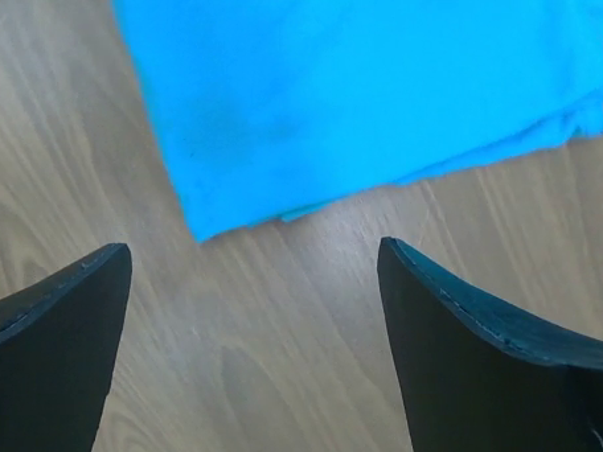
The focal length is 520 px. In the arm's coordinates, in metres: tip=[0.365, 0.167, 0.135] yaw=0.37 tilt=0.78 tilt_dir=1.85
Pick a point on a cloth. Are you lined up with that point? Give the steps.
Cloth: at (343, 29)
Where the gripper would land if it went straight down: (244, 209)
Offset right in the picture: about 0.046 m
Offset up in the picture: about 0.080 m
Picture right, in the arm's axes = (cos(yaw), sin(yaw)) = (cos(0.37), sin(0.37)) = (0.932, 0.362)
Picture up, in the arm's axes = (-sin(yaw), cos(yaw)) = (-0.362, 0.932)
Move = offset right * picture right + offset up * picture up = 0.046 * (0.932, 0.362) + 0.080 * (-0.362, 0.932) = (0.014, 0.091) m
Goal = tip + move = (0.365, 0.167) + (0.014, 0.091) = (0.379, 0.258) m
Length of the move = sqrt(0.014^2 + 0.091^2) = 0.092 m
Lined up (within 0.02 m)? 0.092 >= 0.02, so no
